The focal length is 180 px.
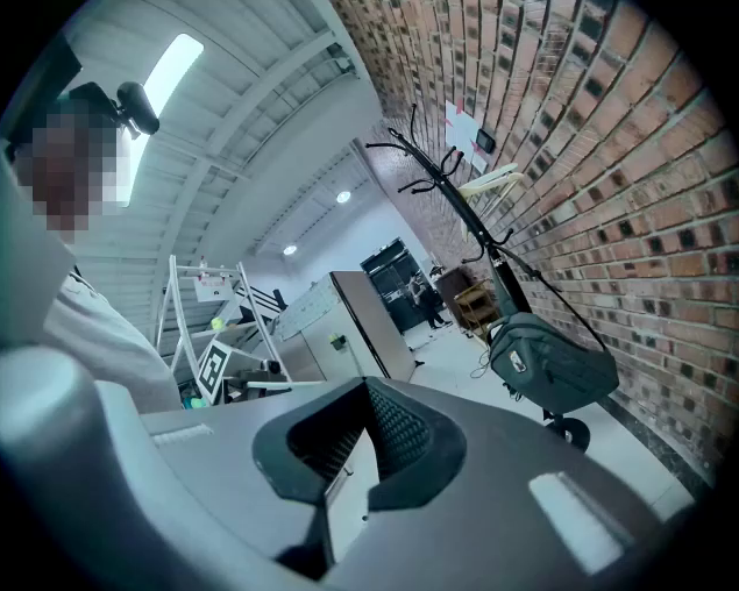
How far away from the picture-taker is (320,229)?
6.43 metres

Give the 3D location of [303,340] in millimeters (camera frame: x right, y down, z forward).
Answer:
(-948, 642, 2389)

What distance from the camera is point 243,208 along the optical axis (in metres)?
1.42

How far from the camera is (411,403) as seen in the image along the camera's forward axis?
0.07 m

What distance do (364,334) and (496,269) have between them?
1691mm

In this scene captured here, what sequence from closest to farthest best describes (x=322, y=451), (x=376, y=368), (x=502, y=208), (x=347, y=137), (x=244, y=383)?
(x=322, y=451) → (x=244, y=383) → (x=502, y=208) → (x=347, y=137) → (x=376, y=368)

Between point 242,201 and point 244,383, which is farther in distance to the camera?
point 242,201

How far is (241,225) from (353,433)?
2.15 m

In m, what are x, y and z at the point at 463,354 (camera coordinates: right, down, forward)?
(1.265, 0.793, 2.138)

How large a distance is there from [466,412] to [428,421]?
1.8cm

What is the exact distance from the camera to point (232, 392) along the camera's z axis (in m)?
0.15

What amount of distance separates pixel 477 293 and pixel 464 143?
5.330ft

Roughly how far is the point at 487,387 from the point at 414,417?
1761 mm

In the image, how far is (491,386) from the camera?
125.0 cm

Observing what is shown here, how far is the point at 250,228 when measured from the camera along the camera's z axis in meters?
1.64

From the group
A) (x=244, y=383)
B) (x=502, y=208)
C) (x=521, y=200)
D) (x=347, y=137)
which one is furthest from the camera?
(x=347, y=137)

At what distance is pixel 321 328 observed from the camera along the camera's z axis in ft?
7.33

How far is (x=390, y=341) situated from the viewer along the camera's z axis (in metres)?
2.49

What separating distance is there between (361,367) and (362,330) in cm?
44.2

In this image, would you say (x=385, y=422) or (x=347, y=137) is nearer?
(x=385, y=422)

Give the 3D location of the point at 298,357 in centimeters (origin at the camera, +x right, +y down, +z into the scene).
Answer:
(-106.0, 93.2, 245.0)

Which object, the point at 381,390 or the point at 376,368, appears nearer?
the point at 381,390

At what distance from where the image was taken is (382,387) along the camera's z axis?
0.298 feet
